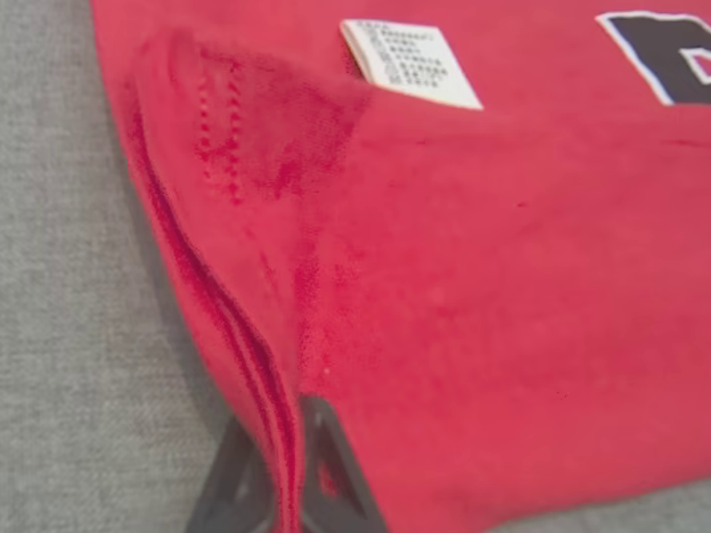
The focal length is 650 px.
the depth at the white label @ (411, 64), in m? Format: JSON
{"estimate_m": 0.158}

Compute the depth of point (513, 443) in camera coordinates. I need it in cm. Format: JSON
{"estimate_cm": 10.6}

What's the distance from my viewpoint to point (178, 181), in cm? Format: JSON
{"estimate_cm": 11.4}

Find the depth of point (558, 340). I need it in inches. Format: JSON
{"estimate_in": 4.7}

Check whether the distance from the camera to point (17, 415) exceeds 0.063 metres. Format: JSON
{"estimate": true}

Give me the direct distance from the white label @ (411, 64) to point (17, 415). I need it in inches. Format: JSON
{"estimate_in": 4.5}

